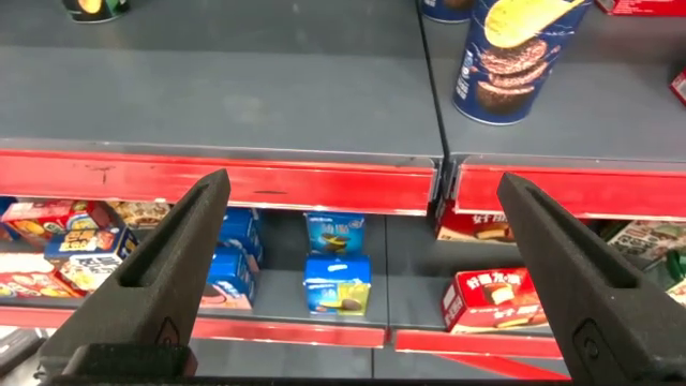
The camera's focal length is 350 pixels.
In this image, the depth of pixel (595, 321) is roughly 76mm.
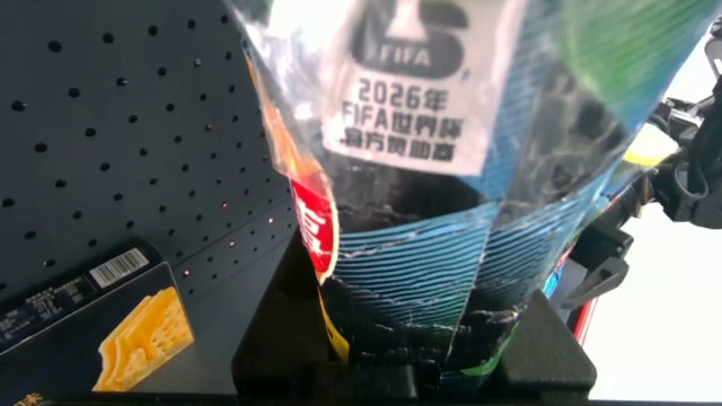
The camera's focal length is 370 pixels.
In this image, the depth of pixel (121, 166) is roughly 244mm.
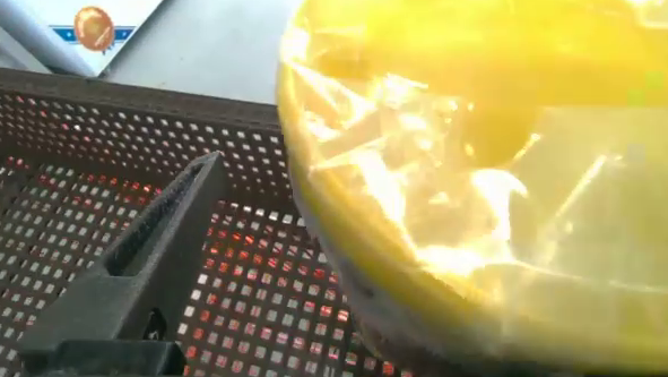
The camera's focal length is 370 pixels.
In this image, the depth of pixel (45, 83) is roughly 266mm.
